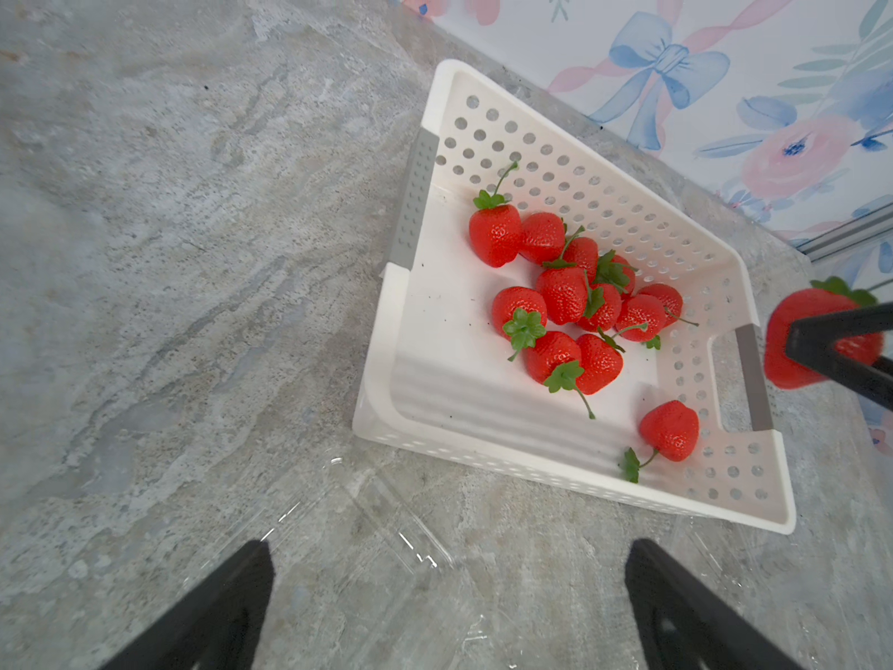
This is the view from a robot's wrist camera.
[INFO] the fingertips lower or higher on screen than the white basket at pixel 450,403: lower
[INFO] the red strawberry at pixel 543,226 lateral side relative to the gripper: right
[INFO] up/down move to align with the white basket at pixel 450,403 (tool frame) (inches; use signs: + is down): 2.2
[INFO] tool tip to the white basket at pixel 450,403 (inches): 5.9
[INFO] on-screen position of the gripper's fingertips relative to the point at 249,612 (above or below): above
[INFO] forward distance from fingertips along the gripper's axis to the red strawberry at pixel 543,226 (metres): 0.232
